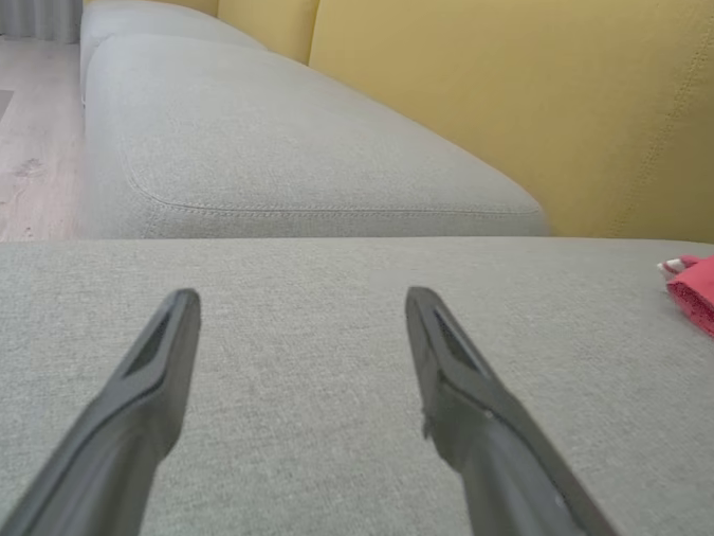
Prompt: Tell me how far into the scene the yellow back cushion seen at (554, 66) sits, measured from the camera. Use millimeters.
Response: I'd say 767mm.

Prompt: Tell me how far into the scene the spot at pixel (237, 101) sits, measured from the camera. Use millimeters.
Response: I'd say 730mm.

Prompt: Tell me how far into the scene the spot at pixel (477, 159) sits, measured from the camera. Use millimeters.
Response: I'd say 818mm.

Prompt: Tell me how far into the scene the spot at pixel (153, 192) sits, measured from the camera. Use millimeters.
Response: I'd say 497mm.

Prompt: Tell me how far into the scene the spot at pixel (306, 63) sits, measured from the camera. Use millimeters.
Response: I'd say 1570mm.

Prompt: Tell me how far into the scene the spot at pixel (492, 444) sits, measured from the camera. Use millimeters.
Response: I'd say 75mm.

